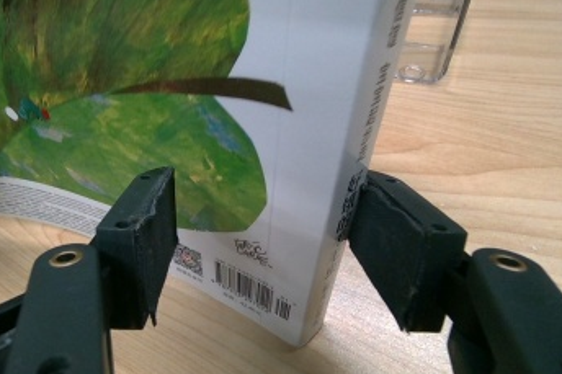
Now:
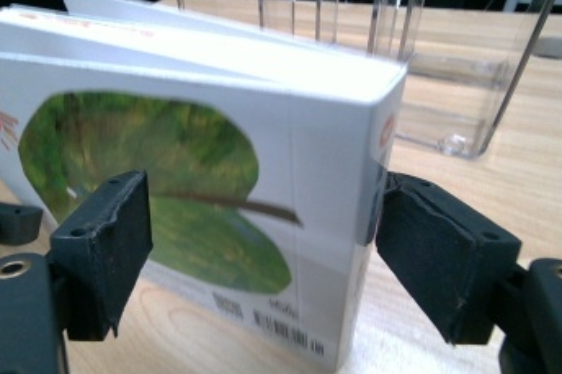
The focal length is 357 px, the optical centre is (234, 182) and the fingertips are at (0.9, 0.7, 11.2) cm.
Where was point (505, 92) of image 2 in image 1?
[457, 18]
